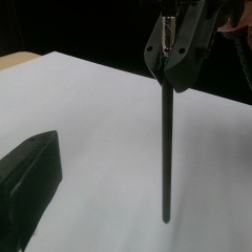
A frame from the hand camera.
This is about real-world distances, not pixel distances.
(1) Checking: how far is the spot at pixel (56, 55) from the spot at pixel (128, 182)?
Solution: 42.7 cm.
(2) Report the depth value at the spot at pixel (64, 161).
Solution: 27.4 cm.
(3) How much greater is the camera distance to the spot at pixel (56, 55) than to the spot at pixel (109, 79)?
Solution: 7.9 cm.
